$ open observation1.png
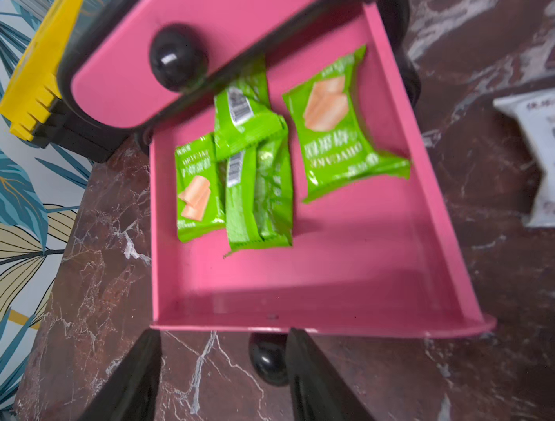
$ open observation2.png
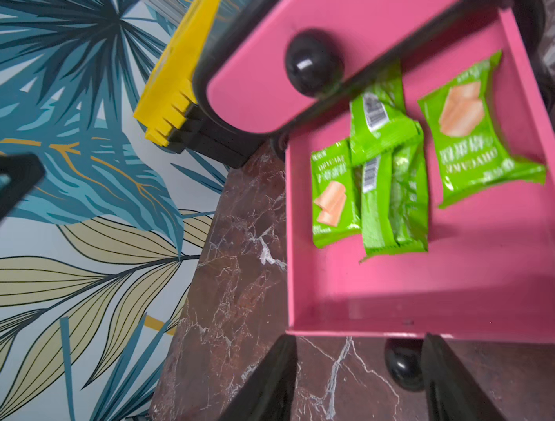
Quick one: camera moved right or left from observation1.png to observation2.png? left
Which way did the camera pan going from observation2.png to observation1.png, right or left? right
